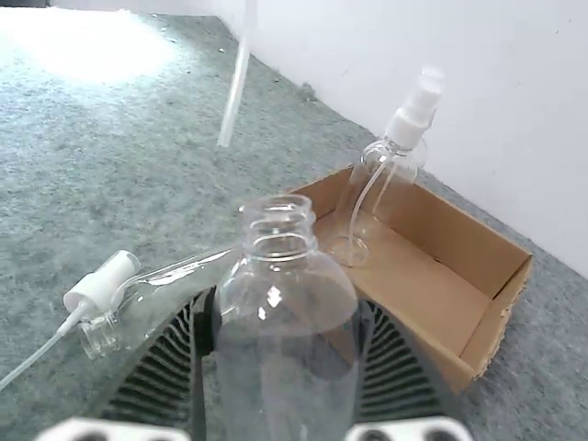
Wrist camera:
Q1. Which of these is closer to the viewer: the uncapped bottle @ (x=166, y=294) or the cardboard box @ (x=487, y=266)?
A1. It looks like the uncapped bottle is nearer.

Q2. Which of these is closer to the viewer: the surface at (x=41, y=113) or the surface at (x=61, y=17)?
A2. It looks like the surface at (x=41, y=113) is nearer.

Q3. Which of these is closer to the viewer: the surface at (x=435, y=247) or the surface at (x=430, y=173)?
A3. It looks like the surface at (x=435, y=247) is nearer.

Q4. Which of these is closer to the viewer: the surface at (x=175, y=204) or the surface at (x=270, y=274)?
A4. It looks like the surface at (x=270, y=274) is nearer.

